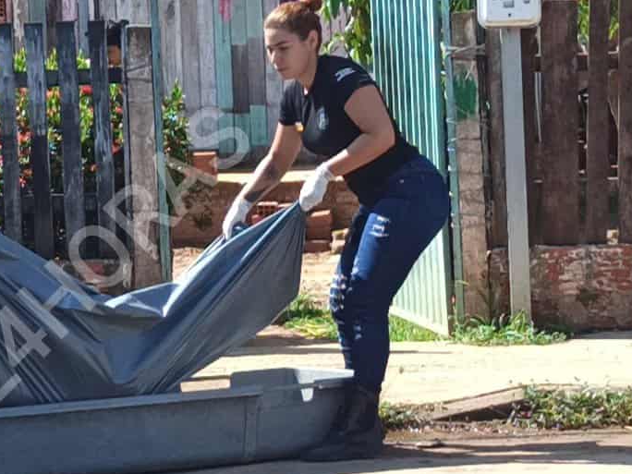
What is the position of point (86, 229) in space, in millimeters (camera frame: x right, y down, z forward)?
(-1267, -39, 10146)

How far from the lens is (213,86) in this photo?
55.5ft

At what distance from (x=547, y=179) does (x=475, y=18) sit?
3.16ft

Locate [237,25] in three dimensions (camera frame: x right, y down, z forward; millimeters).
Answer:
(-725, -1951, 16966)

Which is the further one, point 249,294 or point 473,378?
point 473,378

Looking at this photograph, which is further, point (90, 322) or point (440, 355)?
point (440, 355)

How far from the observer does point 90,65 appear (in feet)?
33.1

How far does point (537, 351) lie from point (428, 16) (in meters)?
1.97

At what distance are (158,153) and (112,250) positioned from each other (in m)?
0.61

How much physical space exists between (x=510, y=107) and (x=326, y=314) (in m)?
1.99

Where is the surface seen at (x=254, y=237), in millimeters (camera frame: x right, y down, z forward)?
(-247, 0, 7440)

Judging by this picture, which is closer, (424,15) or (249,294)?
(249,294)

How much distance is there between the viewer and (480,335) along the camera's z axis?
10007 mm

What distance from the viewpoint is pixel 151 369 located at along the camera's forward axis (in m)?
7.11

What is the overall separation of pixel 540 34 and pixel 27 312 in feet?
13.7

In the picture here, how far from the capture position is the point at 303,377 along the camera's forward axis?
300 inches

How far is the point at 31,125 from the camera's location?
996cm

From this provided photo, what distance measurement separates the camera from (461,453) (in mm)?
7483

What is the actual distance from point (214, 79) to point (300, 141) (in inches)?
362

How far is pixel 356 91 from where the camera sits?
7349mm

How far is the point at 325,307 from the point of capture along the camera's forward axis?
11.6 metres
